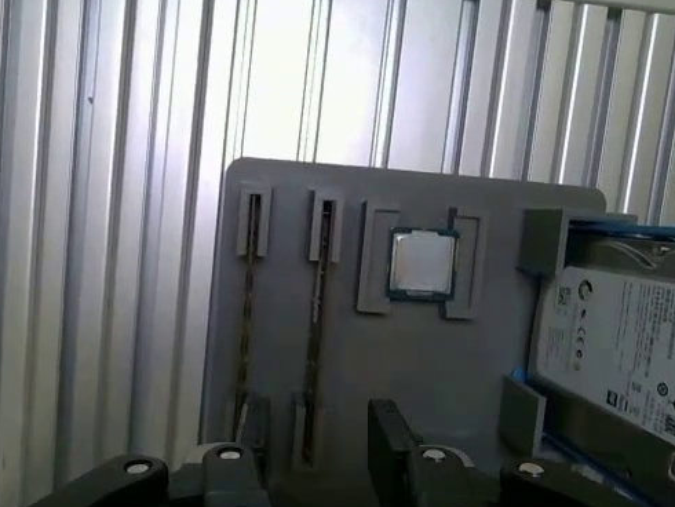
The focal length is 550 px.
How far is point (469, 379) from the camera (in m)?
0.297
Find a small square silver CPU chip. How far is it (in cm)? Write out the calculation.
Location: (422, 254)
Edges: (420, 299), (424, 230)
Size in pixels = sqrt((424 - 420)^2 + (299 - 230)^2) = 69 px
Physical size: about 3.6 cm
Distance from the camera = focal length * physical size / size in pixels = 550 * 3.6 / 69 = 28.7 cm
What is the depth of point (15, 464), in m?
0.300
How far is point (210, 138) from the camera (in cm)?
28.6
